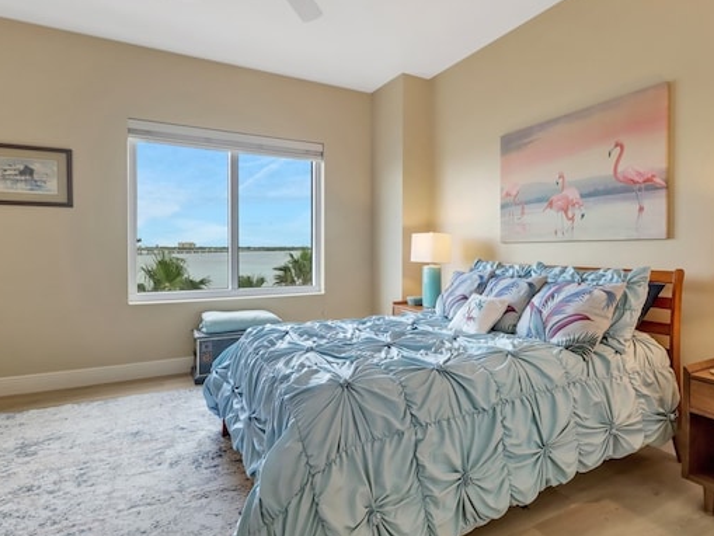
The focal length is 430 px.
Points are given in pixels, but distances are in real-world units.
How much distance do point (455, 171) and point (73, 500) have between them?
3515mm

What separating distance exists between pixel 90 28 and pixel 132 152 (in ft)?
3.11

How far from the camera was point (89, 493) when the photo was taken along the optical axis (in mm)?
2008

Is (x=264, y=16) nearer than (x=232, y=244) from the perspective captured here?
Yes

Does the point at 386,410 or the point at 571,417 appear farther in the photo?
the point at 571,417

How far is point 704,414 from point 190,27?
159 inches

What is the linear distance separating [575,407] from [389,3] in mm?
2797

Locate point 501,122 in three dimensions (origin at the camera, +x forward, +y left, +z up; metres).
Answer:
(3.42, -1.16, 1.17)

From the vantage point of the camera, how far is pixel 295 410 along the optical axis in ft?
4.67

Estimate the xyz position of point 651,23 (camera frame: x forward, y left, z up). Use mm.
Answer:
(2377, -1671, 1386)

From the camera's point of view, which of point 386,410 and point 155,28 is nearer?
point 386,410

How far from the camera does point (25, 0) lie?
3091 mm

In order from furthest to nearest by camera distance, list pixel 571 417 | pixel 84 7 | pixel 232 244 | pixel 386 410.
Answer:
pixel 232 244 → pixel 84 7 → pixel 571 417 → pixel 386 410

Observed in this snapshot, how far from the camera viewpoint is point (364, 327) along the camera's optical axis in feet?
8.17

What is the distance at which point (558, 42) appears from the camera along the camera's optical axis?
2928mm

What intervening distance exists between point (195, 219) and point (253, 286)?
0.84 m

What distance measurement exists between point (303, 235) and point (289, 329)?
228cm

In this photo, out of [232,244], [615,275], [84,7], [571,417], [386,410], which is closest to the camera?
[386,410]

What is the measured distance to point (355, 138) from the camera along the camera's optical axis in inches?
182

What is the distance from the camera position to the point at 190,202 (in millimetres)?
4096

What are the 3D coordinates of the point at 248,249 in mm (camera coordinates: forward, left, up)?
(4338, 1071, 187)

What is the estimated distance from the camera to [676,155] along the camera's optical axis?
2292 mm

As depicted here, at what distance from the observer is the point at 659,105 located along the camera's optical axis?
233 cm
